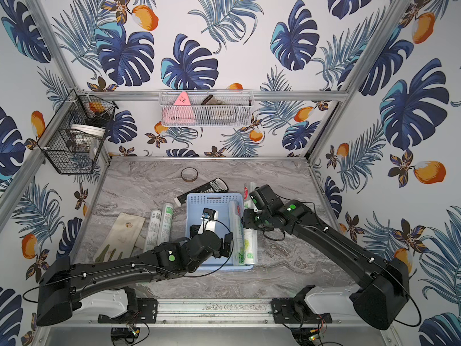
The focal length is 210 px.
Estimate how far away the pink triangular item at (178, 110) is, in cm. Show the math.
Edge pixels: (178, 95), (178, 124)
True span ≈ 12.2 cm
Span in the image = 124 − 95 = 29 px
Distance from the camera = focal length × true span / span in the image = 210 × 12.2 / 29 = 88.3 cm
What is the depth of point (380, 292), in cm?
39.1
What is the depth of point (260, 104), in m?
1.02
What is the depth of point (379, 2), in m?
0.73
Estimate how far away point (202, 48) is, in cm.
82.9
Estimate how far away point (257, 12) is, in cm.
74.2
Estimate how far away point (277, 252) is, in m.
0.90
